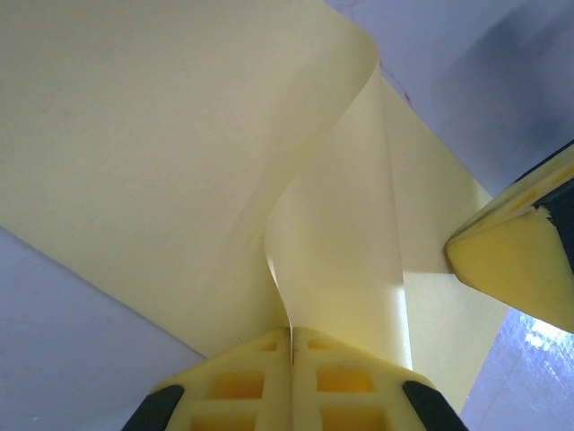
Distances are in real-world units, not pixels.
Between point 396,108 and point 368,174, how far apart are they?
2.6 cm

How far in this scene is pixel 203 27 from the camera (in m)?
0.09

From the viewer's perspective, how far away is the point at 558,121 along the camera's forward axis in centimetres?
14.9

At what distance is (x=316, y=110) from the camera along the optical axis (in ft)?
0.35

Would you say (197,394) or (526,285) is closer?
(197,394)

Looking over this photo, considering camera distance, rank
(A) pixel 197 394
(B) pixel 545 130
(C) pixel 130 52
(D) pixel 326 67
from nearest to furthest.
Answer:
(A) pixel 197 394 < (C) pixel 130 52 < (D) pixel 326 67 < (B) pixel 545 130

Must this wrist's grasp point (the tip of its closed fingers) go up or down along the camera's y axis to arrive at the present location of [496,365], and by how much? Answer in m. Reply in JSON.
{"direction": "down", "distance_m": 0.021}

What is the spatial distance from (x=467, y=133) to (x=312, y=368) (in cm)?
10.4

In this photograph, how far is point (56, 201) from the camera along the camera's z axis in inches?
3.14

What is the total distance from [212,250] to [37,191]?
0.137 feet

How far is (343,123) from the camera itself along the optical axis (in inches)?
4.29

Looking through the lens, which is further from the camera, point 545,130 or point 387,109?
point 545,130

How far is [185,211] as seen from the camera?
9.0cm

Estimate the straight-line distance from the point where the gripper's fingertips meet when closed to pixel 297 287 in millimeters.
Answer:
16

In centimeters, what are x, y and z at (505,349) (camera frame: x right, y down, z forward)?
(8.3, 5.1, 13.3)

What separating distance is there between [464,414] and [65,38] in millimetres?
166

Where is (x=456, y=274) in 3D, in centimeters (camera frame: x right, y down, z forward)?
(5.9, 2.1, 12.2)

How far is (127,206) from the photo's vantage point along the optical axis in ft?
0.28

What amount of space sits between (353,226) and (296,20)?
64 millimetres

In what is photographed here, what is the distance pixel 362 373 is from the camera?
2.75 inches

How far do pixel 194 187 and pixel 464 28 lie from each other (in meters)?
0.12

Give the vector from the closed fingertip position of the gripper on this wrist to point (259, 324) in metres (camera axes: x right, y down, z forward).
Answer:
(-0.009, -0.005, 0.003)

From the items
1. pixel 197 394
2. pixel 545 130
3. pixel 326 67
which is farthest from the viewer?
pixel 545 130

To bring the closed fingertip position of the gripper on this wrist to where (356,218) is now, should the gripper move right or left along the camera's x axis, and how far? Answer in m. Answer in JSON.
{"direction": "right", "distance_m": 0.020}

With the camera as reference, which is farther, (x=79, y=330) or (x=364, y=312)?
(x=364, y=312)

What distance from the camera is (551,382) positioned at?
14.2 centimetres

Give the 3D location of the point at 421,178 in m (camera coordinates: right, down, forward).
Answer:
(0.046, -0.013, 0.120)
